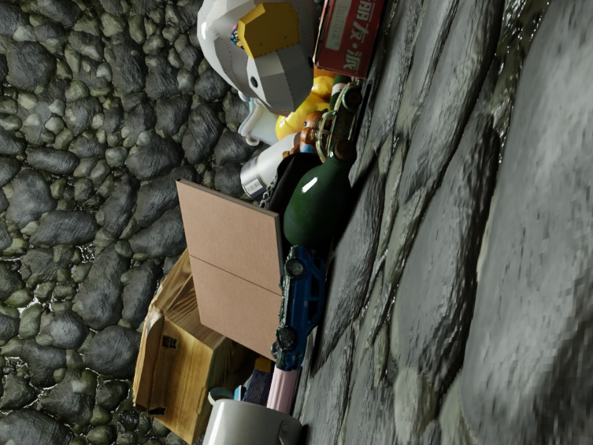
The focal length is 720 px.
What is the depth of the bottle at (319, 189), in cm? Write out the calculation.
Endpoints: (349, 140), (298, 246)
Real span ~ 10.8 cm
Apparent span = sqrt((349 - 298)**2 + (246 - 140)**2) = 118 px
Distance from the camera = focal length * real span / apparent span = 720 * 10.8 / 118 = 65.9 cm
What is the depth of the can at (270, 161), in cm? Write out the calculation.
Endpoints: (298, 132), (246, 194)
Real span ~ 11.0 cm
Apparent span = sqrt((298 - 246)**2 + (194 - 132)**2) = 81 px
Distance from the camera = focal length * real span / apparent span = 720 * 11.0 / 81 = 97.8 cm
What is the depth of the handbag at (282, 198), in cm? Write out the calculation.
Endpoints: (318, 155), (279, 262)
Real span ~ 13.4 cm
Apparent span = sqrt((318 - 279)**2 + (262 - 155)**2) = 114 px
Distance from the camera = focal length * real span / apparent span = 720 * 13.4 / 114 = 84.6 cm
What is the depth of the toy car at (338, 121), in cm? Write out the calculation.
Endpoints: (347, 83), (326, 158)
Real span ~ 8.3 cm
Apparent span = sqrt((347 - 326)**2 + (158 - 83)**2) = 78 px
Distance from the camera = focal length * real span / apparent span = 720 * 8.3 / 78 = 76.6 cm
